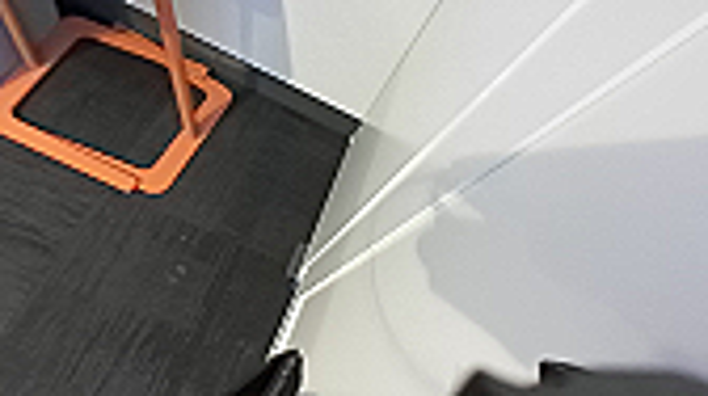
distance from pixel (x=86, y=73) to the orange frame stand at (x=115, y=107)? Straight line: 13.1 centimeters.
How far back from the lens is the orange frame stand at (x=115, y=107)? Maybe 104.4 centimeters.
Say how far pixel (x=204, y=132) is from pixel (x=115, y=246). Estimated: 39.9 centimeters.
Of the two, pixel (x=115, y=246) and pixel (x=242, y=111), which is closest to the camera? That would be pixel (x=115, y=246).
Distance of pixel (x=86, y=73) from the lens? Maybe 105.0 centimeters.
